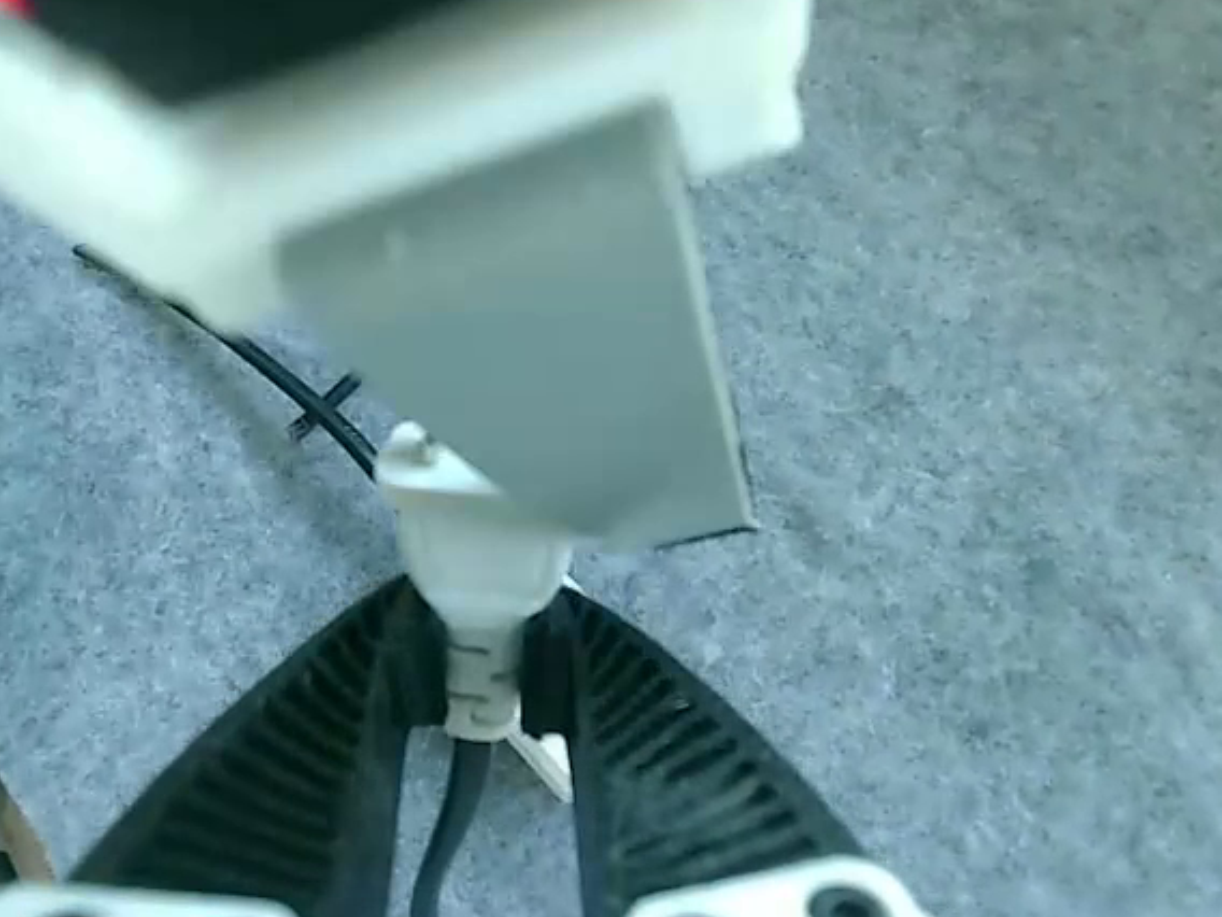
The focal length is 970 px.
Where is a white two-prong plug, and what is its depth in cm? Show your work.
Pixel: (472, 556)
Edge pixels: (417, 591), (571, 548)
Size in the image = sqrt((571 - 417)^2 + (591 - 548)^2) = 160 px
True size: about 1.9 cm
Depth = focal length * true size / size in the image = 970 * 1.9 / 160 = 11.5 cm
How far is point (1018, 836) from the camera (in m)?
0.198
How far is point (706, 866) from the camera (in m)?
0.080
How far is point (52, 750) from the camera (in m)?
0.197
